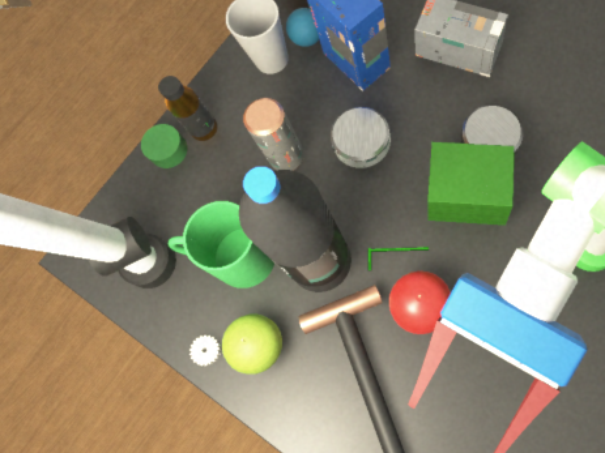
- depth order the hammer at 371,394 vs the ball at 302,28 - farther: the ball
- camera range to the cylinder at 163,145: 92 cm
- the spot at 51,192 depth value: 171 cm
- the box at 349,25 depth (from camera): 77 cm
